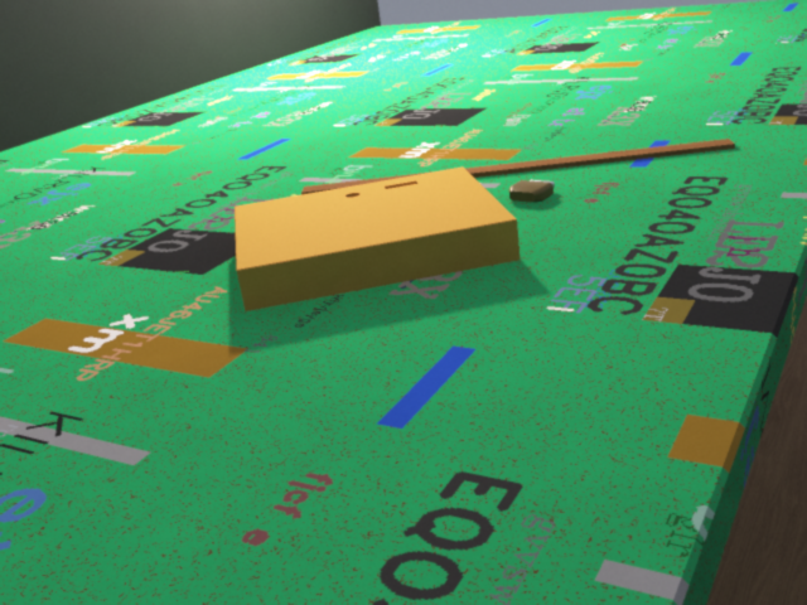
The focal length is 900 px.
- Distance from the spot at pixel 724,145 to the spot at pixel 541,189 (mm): 146
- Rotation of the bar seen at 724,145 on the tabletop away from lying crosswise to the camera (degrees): 2
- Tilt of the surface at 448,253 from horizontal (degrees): 90
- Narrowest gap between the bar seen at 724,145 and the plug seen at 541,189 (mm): 41
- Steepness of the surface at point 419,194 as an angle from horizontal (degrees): 0
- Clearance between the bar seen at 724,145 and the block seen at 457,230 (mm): 50
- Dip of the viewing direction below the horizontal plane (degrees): 23
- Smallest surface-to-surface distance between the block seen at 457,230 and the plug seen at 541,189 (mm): 23
